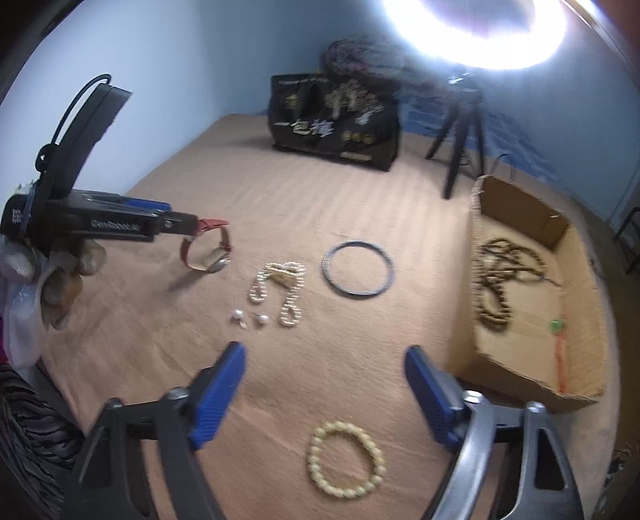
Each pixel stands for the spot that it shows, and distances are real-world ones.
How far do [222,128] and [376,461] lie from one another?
0.718 metres

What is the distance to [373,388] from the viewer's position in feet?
0.576

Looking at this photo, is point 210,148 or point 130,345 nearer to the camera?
point 130,345

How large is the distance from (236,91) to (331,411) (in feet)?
2.652

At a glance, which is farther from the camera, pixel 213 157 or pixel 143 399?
pixel 213 157

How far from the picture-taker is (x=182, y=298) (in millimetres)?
233

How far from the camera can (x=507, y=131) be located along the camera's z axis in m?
0.660

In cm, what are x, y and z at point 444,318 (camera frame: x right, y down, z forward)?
(11.3, 3.7, 20.6)

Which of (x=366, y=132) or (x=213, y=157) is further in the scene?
(x=213, y=157)

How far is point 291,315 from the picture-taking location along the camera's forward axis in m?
0.216

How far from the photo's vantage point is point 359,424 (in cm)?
16.0

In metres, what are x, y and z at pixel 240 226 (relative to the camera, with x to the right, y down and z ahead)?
(-0.103, -0.065, 0.292)

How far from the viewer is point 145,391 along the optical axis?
0.568 ft

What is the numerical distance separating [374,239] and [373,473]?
0.229m

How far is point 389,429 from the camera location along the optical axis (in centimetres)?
15.5

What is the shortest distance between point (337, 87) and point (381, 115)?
8.5 centimetres

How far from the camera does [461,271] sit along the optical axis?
23.6cm
